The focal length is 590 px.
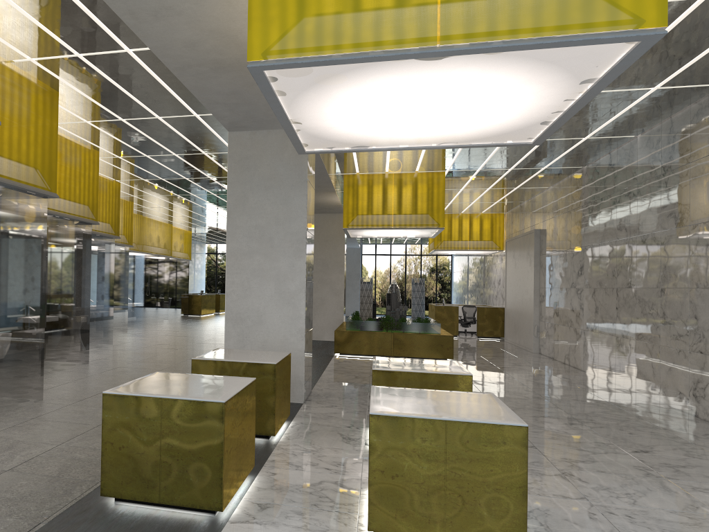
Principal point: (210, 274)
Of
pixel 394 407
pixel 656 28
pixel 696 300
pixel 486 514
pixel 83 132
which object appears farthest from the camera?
pixel 83 132

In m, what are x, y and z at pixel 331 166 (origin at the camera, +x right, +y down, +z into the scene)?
(3.51, -3.15, 17.18)

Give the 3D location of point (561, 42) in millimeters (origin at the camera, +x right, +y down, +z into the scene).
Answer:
(2622, -1731, 4404)

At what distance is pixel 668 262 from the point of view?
477 inches

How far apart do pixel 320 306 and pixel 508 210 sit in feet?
33.0

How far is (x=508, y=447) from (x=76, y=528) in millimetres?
3868

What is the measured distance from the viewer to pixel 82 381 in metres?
13.4

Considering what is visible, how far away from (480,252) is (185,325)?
1559 cm

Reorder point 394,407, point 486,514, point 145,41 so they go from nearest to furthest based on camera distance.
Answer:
point 486,514
point 394,407
point 145,41

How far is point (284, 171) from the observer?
11.6m

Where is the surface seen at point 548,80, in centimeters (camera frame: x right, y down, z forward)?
(301, -173, 527)

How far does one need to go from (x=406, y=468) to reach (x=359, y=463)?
254 centimetres

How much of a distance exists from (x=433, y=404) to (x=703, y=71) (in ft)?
27.4

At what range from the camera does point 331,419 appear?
398 inches

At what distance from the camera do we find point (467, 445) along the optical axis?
5.06m

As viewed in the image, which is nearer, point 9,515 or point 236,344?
point 9,515

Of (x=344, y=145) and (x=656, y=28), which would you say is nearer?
(x=656, y=28)

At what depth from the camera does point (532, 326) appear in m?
21.8

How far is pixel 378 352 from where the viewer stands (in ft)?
62.3

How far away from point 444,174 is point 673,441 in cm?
1073

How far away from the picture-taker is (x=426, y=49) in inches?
183

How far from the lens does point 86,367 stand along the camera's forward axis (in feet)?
51.1

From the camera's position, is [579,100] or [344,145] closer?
[579,100]
